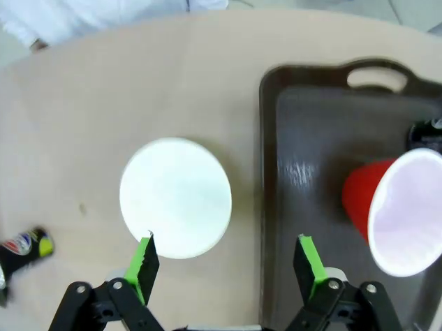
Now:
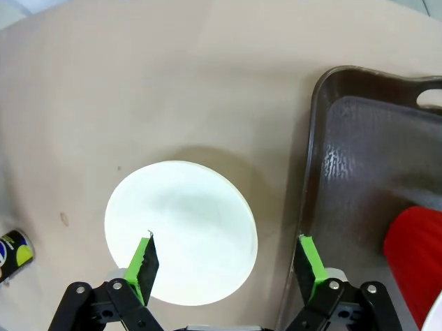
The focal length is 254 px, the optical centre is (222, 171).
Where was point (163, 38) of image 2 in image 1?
[156, 62]
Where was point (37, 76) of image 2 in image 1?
[57, 96]
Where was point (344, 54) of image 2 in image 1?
[285, 58]
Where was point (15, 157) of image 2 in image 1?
[38, 163]
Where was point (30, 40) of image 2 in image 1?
[49, 68]
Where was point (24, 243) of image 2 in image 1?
[45, 236]
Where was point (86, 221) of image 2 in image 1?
[102, 207]
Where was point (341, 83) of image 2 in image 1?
[282, 78]
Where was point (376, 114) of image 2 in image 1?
[315, 98]
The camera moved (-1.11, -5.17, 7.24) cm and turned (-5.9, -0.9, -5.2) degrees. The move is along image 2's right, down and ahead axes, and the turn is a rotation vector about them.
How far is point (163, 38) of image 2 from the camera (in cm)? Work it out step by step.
In image 1: (156, 62)
Lens distortion: too large to triangulate
Depth ≈ 19.2 cm
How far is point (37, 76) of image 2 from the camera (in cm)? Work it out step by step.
In image 1: (57, 96)
Lens distortion: too large to triangulate
Depth ≈ 21.5 cm
